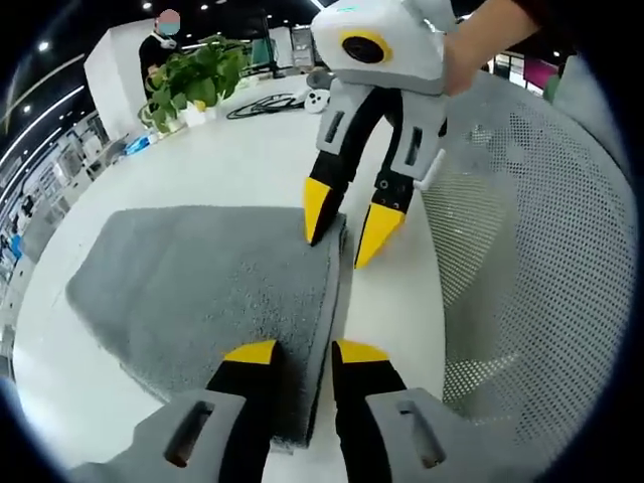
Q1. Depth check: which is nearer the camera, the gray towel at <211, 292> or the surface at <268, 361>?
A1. The surface at <268, 361>

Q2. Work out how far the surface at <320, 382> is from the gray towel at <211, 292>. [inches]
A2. ~3.9 in

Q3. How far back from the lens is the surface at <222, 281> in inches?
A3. ~5.9 in

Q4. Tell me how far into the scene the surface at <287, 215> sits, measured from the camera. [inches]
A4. ~7.5 in

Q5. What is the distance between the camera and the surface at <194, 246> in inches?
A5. ~6.9 in

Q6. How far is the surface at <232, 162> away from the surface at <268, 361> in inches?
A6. ~11.9 in

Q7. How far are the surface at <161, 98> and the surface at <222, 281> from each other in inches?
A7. ~25.1 in

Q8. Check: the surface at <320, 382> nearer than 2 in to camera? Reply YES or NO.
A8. NO

